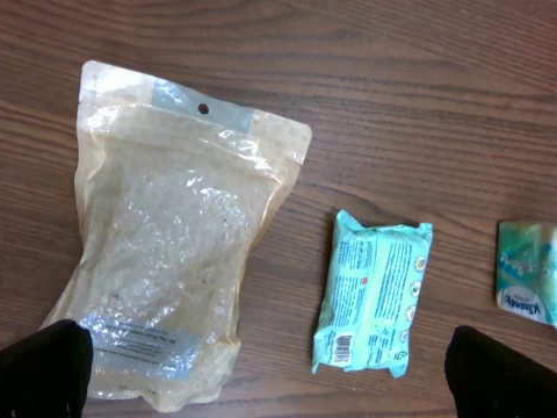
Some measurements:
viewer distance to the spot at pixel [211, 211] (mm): 253
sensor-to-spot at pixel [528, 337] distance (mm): 342
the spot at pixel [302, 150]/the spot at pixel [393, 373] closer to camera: spot at pixel [302, 150]
